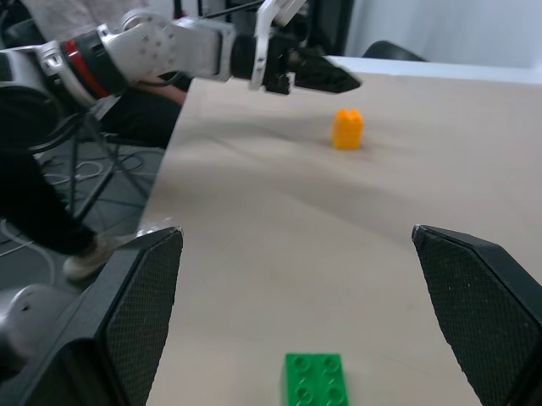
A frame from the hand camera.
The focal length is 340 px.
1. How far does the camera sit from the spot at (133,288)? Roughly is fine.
~66 mm.
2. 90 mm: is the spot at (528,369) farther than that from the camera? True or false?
False.
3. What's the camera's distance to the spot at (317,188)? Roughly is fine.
~359 mm.
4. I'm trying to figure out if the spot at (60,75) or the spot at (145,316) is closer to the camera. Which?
The spot at (145,316).
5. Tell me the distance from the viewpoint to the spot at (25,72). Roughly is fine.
~296 mm.
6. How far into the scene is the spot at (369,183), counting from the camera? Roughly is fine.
~373 mm.
